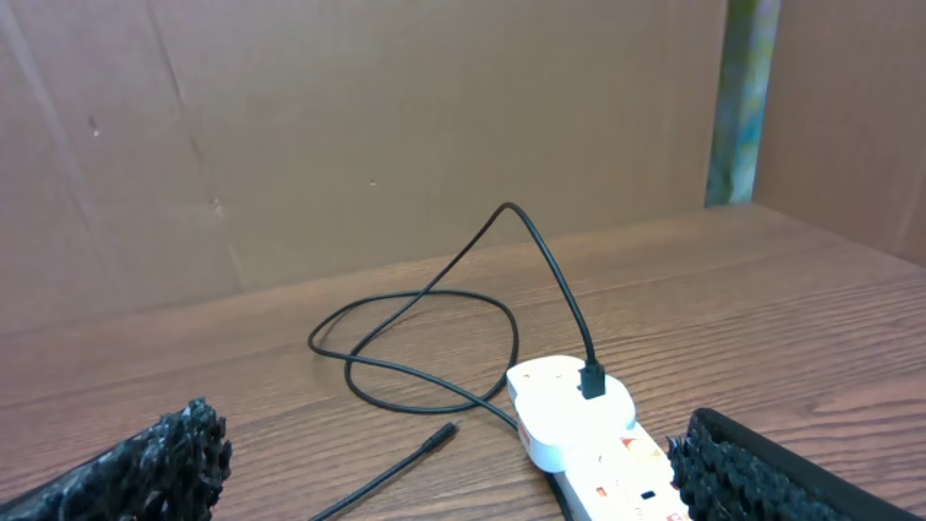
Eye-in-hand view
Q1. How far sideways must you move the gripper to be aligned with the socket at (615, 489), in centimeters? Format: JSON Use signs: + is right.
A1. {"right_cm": 8.6}

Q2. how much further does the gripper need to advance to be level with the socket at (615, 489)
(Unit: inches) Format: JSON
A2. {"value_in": 4.3}

